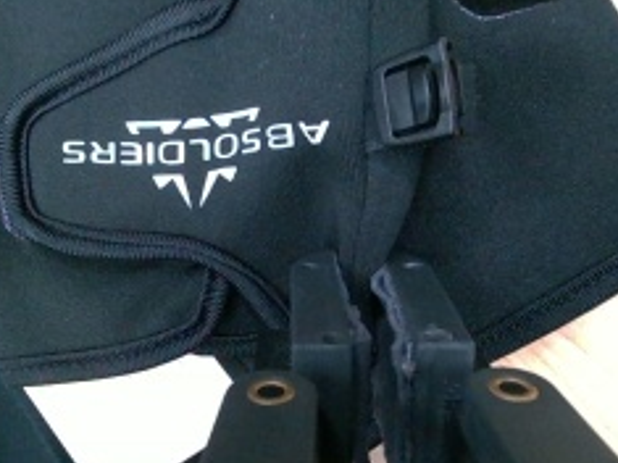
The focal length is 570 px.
Operator: Work out how far the point at 6,356 is from the camera's viewpoint.
(A) 10.5 centimeters (B) 20.7 centimeters (C) 5.3 centimeters
Robot: (A)
Operator: how far away is the point at 506,159 from the camera in this shot
(A) 9.1 centimeters (B) 5.9 centimeters
Robot: (A)
Operator: What's the camera's distance to the point at 201,245?
(A) 9.6 centimeters (B) 5.4 centimeters
Robot: (A)
Operator: Let me know whether the point at 159,38 is farther from the camera than 4 centimeters.
(A) No (B) Yes
Robot: (B)
Operator: When you look at this picture and think about how far things are from the camera, which would you say is nearer, the point at 474,448 or the point at 182,140?
(A) the point at 474,448 (B) the point at 182,140
Robot: (A)
